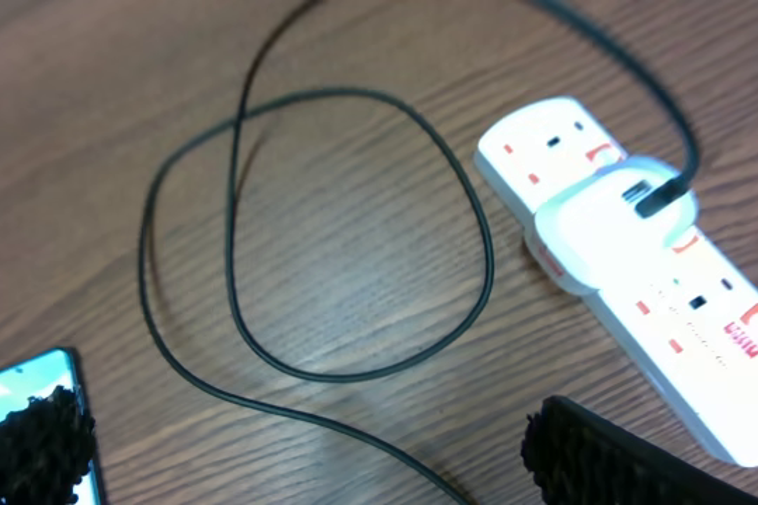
remaining stroke from the fingertips to the phone @ (3,392):
15.8 centimeters
the white socket strip @ (685,320) observed depth:
22.5 centimeters
the white socket strip @ (685,320) horizontal side vs hand:
right
the phone @ (3,392) lateral position vs fingertips:
left by 20.9 centimeters
